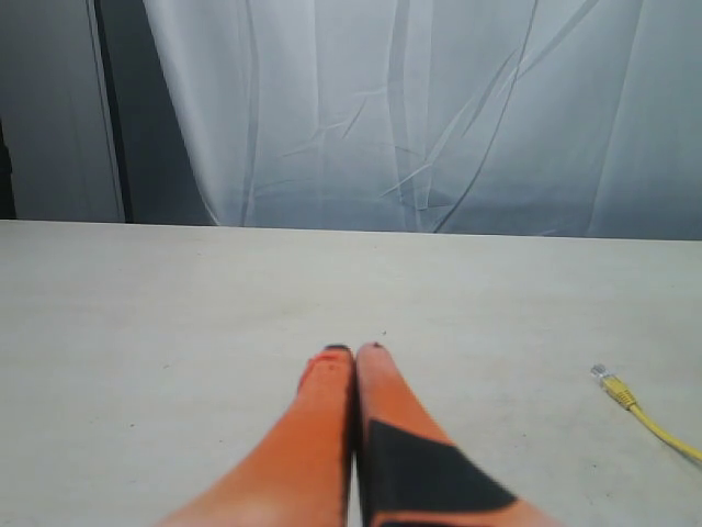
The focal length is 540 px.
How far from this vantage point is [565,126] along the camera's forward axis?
0.745 metres

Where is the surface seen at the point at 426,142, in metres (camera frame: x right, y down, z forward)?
(0.107, -0.135, 0.751)

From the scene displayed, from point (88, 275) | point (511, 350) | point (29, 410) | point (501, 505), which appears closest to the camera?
point (501, 505)

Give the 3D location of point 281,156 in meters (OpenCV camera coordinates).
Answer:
(-0.095, -0.115, 0.750)

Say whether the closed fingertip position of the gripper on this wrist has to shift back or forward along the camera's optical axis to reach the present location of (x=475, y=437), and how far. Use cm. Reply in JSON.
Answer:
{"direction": "forward", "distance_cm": 27.0}

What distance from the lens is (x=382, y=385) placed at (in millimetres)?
96

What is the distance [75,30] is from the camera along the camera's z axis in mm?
943

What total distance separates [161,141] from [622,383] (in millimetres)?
867

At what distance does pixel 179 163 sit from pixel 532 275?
2.291 ft

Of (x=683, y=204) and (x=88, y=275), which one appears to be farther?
(x=683, y=204)

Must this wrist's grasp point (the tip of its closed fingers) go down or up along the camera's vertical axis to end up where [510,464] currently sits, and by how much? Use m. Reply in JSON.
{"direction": "down", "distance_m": 0.120}

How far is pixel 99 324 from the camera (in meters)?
0.496

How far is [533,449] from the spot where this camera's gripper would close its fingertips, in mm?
313

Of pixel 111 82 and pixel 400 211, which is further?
pixel 111 82

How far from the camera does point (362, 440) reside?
96 millimetres

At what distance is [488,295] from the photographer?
57.3 cm

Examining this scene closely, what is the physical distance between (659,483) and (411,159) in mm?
501

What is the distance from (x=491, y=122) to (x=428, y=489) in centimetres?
72.2

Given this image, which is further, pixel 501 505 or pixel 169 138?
pixel 169 138

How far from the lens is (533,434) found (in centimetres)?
39.4

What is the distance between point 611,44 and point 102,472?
0.723m

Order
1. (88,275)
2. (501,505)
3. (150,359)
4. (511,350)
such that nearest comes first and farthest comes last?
(501,505) → (150,359) → (511,350) → (88,275)

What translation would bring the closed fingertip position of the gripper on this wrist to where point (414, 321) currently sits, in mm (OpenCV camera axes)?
(61, 47, 402)

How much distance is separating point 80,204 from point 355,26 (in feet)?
2.236

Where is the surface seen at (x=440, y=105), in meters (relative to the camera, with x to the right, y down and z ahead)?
(0.122, -0.179, 0.728)

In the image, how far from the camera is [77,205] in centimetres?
106.0

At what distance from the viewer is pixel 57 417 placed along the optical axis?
389 mm
